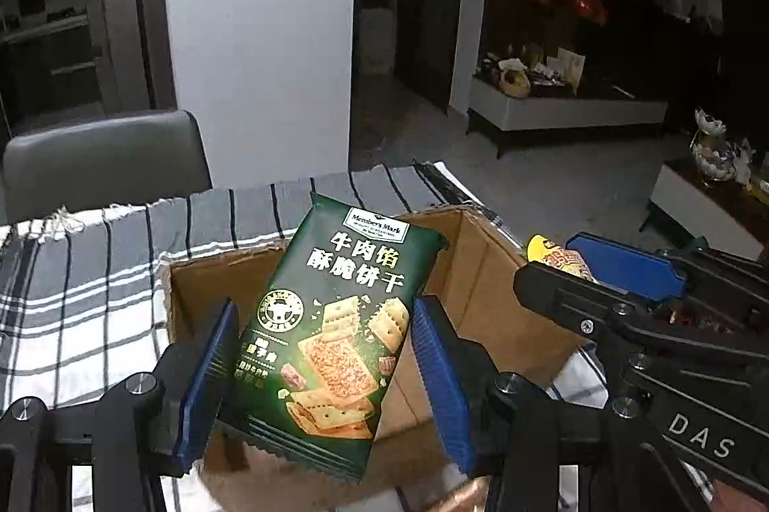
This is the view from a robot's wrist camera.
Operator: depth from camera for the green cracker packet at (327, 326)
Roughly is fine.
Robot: 11 cm
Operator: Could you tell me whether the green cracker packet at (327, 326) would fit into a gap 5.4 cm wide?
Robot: yes
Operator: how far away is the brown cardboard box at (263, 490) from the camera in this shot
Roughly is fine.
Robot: 16 cm
